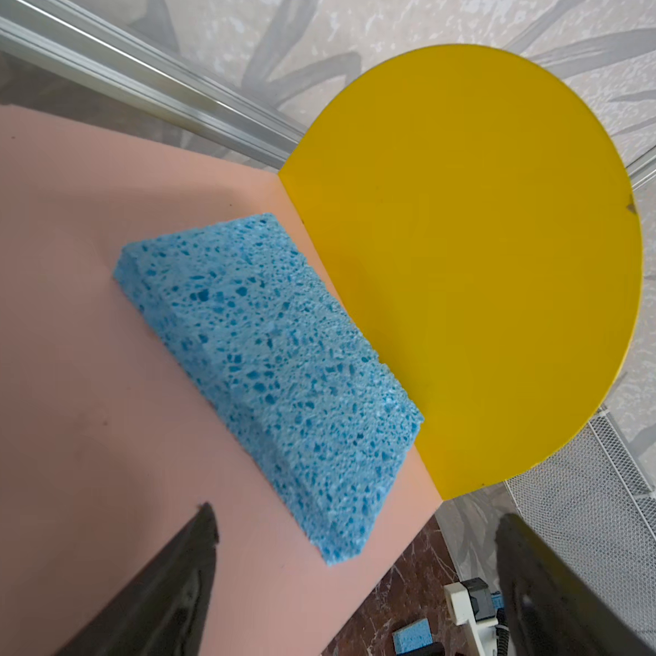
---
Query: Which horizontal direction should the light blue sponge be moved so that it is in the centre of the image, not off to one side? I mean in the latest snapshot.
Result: right
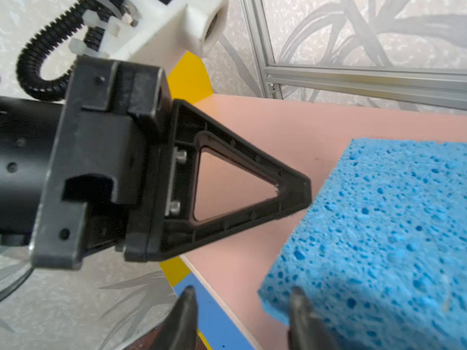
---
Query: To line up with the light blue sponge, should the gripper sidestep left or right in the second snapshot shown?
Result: right
